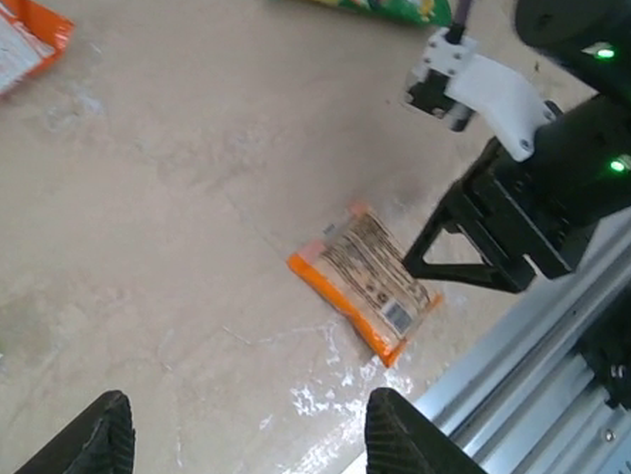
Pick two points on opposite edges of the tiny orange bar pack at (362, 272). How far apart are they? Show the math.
Physical span ~ 9.2 cm
Endpoints: (325, 234), (416, 327)
Apparent span = sqrt((416 - 325)**2 + (327 - 234)**2) = 130 px
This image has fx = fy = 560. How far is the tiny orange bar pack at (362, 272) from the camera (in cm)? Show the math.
Distance from the camera = focal length * physical span / apparent span = 560 * 9.2 / 130 = 39.6 cm
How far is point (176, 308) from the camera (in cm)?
36.3
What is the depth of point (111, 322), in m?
0.35
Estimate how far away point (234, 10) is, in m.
0.43
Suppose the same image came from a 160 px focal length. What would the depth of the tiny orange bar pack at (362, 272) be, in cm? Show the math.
Distance from the camera = focal length * physical span / apparent span = 160 * 9.2 / 130 = 11.3 cm
